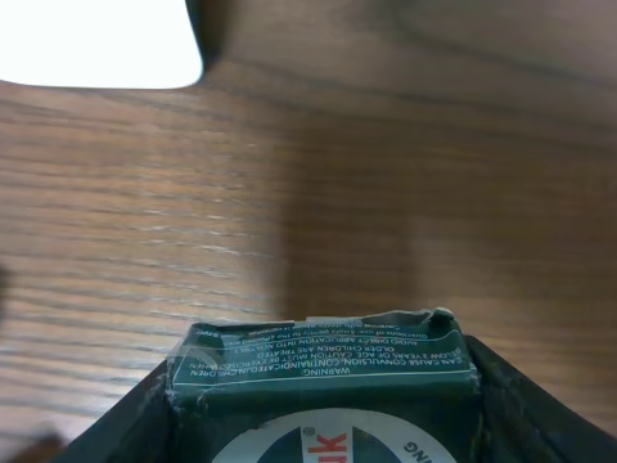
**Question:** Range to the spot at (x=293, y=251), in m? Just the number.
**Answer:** 0.169

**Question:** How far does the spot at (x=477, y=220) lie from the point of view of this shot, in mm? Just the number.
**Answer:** 174

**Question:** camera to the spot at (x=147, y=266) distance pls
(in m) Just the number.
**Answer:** 0.165

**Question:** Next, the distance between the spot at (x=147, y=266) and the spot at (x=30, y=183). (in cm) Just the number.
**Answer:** 5.7

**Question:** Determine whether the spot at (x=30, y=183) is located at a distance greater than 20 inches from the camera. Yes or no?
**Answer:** No

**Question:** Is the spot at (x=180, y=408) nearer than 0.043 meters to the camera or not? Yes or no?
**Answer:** No

